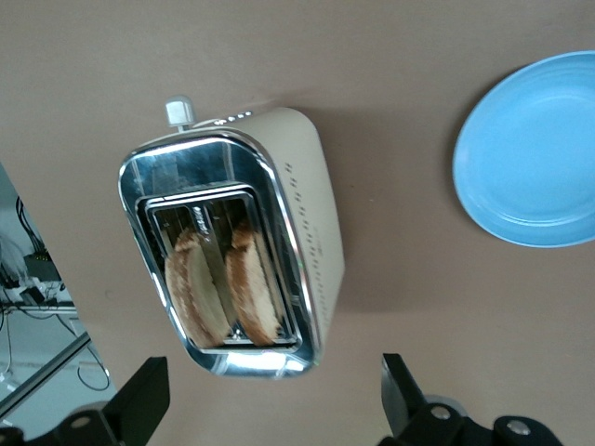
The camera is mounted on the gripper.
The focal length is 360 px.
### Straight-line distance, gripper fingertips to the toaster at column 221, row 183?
About 0.162 m straight-line.

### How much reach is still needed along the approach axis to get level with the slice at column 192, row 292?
About 0.123 m along the axis.

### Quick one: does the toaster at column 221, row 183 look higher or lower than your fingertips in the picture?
The toaster at column 221, row 183 is higher in the picture.

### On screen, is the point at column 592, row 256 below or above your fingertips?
The point at column 592, row 256 appears above the fingertips in the 2D image.

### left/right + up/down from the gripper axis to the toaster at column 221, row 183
Move the gripper 0.052 m left and 0.086 m up.

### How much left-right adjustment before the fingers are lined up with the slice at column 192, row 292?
About 0.076 m left, I think.

